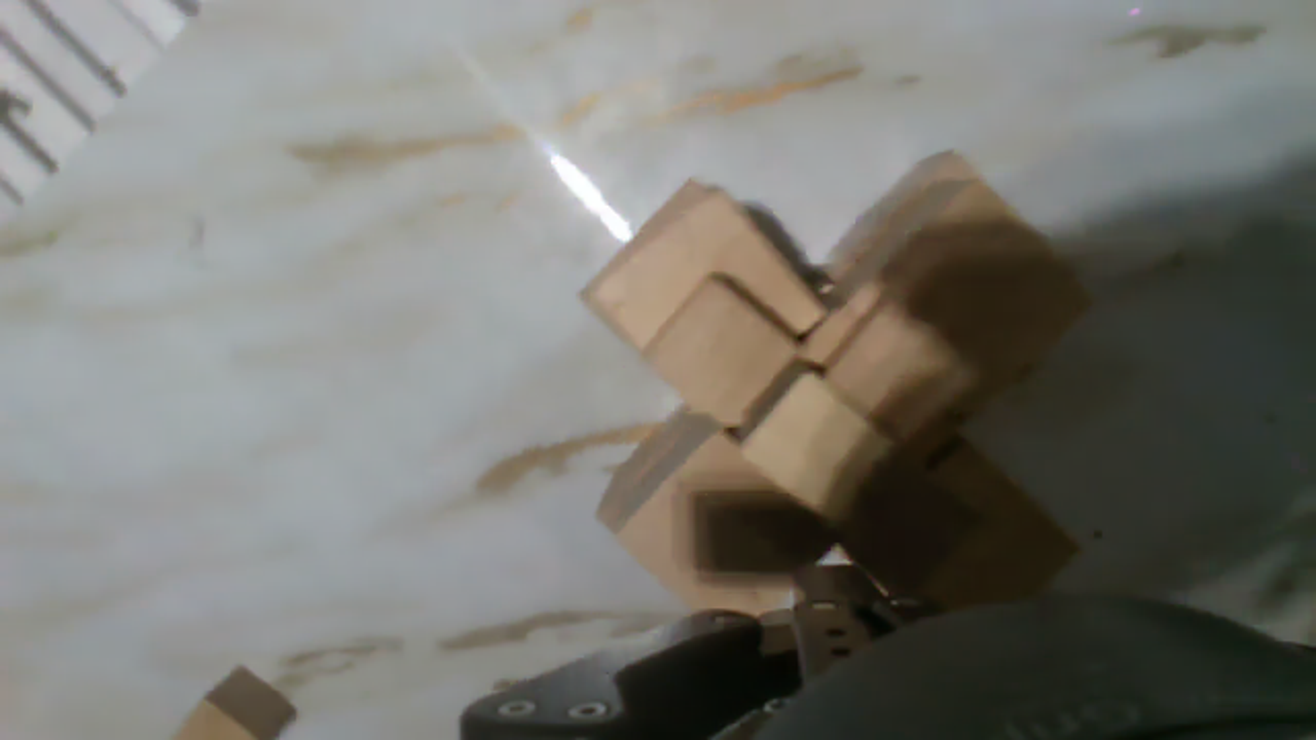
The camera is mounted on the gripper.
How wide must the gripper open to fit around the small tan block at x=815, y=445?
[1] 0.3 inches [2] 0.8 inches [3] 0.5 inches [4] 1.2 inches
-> [4] 1.2 inches
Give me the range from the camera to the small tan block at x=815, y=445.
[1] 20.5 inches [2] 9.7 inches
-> [2] 9.7 inches
